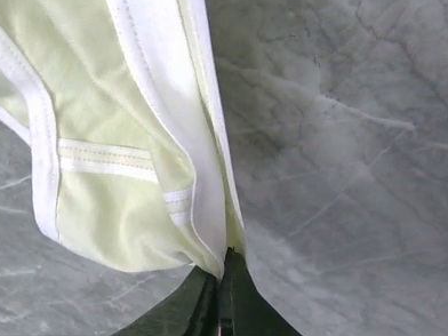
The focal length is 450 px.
distance camera to the white-trimmed hem at 196,182 = 122 mm
measured depth of the spot at 78,233 = 142 mm
distance from camera to the spot at 190,181 = 122 mm
far object the spot at 324,29 vs the spot at 121,273 = the spot at 121,273
d(the spot at 78,233, the white-trimmed hem at 196,182) = 47 mm
closer to viewer the spot at 444,278 vs the spot at 264,40 = the spot at 264,40
